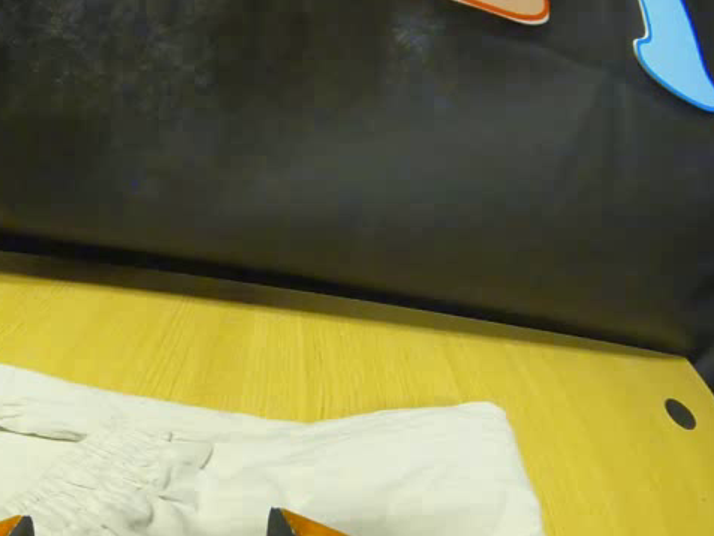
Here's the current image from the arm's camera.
the spot at pixel <20, 68> to the yellow wood-grain counter located at <325, 351> straight line	394 mm
lens-to-yellow wood-grain counter located at <325, 351> distance	436 mm
the spot at pixel <20, 68> distance from viewpoint	299 mm
camera range to the spot at pixel <23, 96>	315 mm
the spot at pixel <14, 349> depth from viewpoint	317 mm
